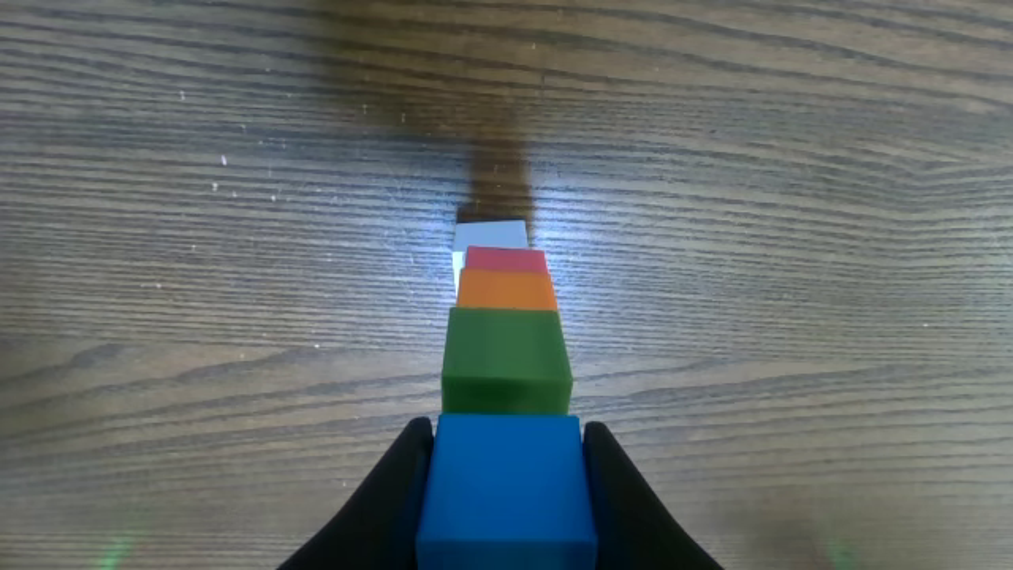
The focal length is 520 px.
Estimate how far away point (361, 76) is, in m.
0.17
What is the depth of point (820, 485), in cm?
26.8
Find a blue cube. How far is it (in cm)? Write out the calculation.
Location: (508, 520)
Edges: (426, 492), (588, 492)
Size in the image = 588 − 426 = 162 px
Real size ≈ 2.5 cm
Distance = focal length × real size ÷ size in the image = 520 × 2.5 ÷ 162 = 8.0 cm
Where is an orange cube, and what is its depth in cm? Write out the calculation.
Location: (494, 290)
Edges: (461, 287), (553, 290)
Size in the image = √((553 − 461)² + (290 − 287)²) = 92 px
Real size ≈ 2.4 cm
Distance = focal length × real size ÷ size in the image = 520 × 2.4 ÷ 92 = 13.6 cm
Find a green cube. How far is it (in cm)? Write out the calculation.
Location: (508, 377)
Edges: (444, 360), (567, 362)
Size in the image = √((567 − 444)² + (362 − 360)²) = 123 px
Real size ≈ 2.6 cm
Distance = focal length × real size ÷ size in the image = 520 × 2.6 ÷ 123 = 11.0 cm
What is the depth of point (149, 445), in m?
0.24
